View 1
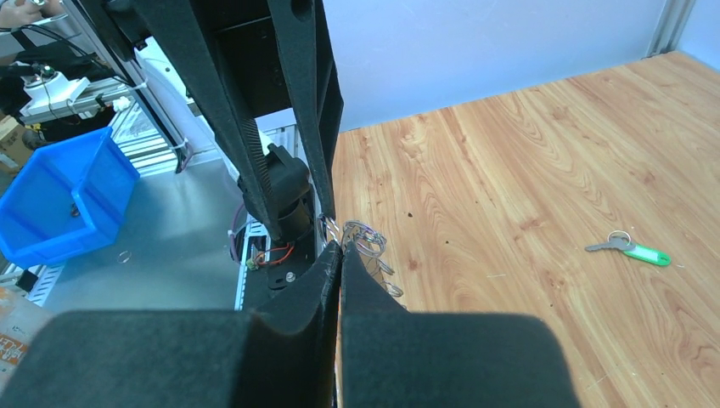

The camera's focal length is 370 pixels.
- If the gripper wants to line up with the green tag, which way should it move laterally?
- Right.
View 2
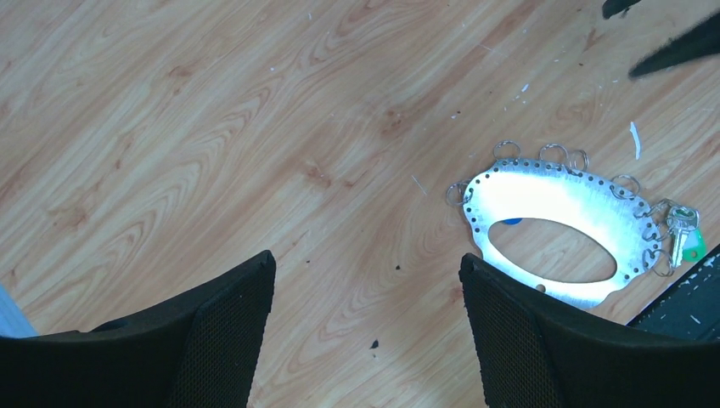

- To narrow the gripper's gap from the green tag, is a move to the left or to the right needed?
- Right.
